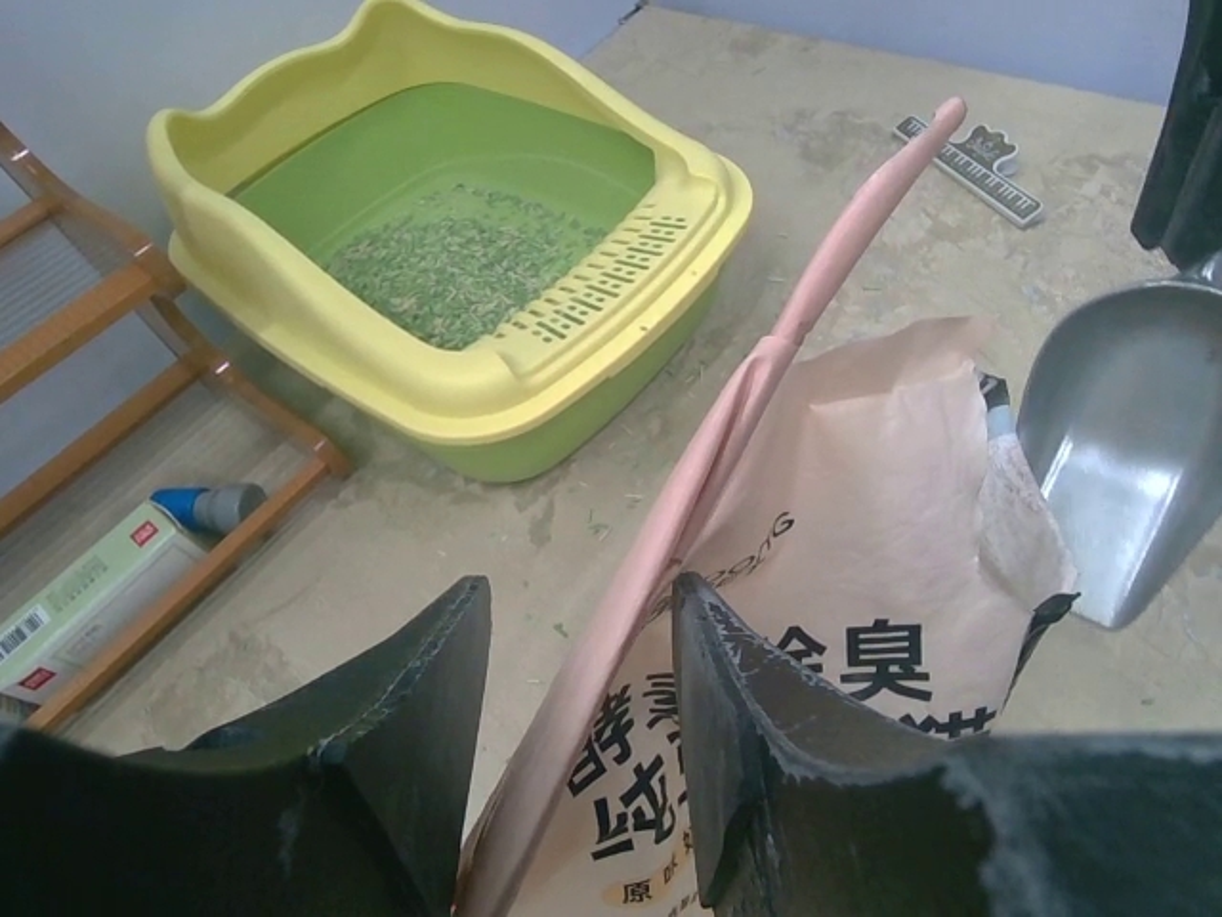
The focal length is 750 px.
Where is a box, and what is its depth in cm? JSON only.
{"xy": [62, 629], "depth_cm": 38.3}
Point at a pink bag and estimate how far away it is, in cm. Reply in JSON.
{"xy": [757, 491], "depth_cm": 15.9}
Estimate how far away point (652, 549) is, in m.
0.126
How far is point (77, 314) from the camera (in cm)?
35.6
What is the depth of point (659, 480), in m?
0.449
